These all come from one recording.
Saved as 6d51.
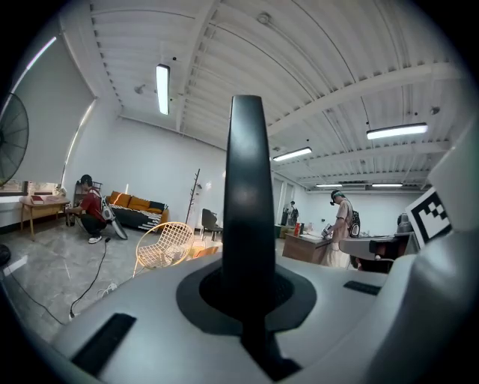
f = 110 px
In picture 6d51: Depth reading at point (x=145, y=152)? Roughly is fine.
2.4 meters
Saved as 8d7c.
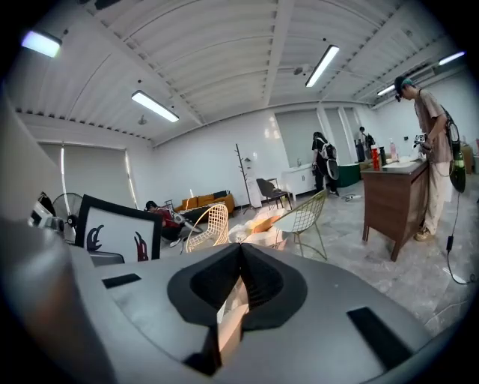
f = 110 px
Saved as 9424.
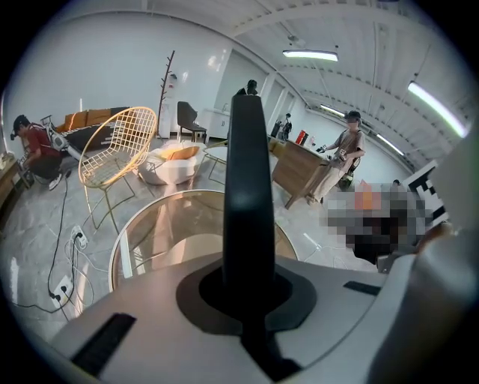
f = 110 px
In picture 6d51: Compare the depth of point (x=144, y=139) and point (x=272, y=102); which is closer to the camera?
Point (x=272, y=102)
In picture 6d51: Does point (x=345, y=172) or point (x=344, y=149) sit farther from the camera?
Point (x=345, y=172)
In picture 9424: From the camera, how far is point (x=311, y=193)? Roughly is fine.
1.9 meters
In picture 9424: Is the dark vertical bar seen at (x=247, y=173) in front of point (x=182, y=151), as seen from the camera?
Yes
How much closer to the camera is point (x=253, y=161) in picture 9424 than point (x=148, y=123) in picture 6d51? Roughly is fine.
2.2 meters
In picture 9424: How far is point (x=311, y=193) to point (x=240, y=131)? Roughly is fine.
2.2 meters
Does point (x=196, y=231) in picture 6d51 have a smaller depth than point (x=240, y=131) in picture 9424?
No
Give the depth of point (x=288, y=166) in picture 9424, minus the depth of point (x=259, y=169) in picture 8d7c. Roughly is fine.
-1.9 meters
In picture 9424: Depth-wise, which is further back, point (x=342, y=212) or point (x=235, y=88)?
Point (x=235, y=88)
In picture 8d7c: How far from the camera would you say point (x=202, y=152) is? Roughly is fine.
3.2 meters
